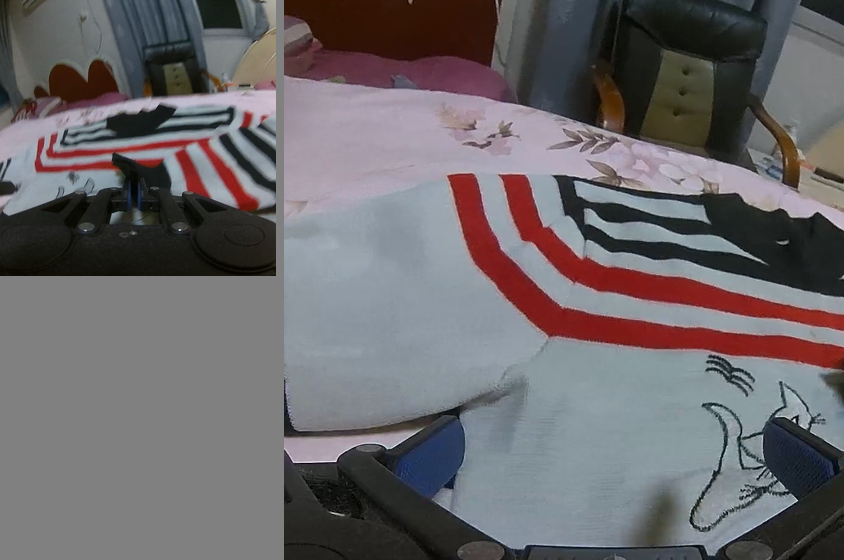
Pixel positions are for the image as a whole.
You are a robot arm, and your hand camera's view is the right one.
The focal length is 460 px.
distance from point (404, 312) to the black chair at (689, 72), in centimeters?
125 cm.
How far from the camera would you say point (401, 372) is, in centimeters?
20 cm.
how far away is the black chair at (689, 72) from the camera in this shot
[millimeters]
1217 mm.
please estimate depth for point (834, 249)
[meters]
0.36 m.
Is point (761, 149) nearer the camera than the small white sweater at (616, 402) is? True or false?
False.
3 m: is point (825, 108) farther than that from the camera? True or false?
False.
